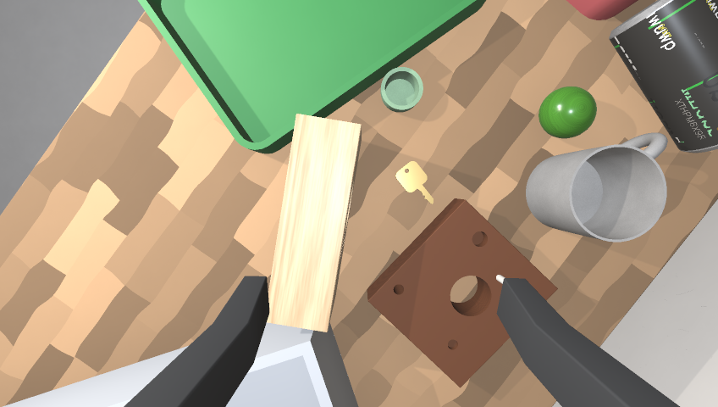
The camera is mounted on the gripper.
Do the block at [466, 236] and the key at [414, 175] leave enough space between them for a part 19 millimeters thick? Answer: No.
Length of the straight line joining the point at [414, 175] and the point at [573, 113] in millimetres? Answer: 135
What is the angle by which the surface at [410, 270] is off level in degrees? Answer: 0
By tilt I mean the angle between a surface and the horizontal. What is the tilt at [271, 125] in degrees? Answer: 0
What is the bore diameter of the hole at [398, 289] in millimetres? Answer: 9
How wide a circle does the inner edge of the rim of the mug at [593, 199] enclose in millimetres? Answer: 66
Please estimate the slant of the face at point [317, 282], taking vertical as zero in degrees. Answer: 90
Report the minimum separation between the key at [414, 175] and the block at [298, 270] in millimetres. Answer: 36
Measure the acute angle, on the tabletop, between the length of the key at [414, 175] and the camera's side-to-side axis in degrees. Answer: 51
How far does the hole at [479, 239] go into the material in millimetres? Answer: 11
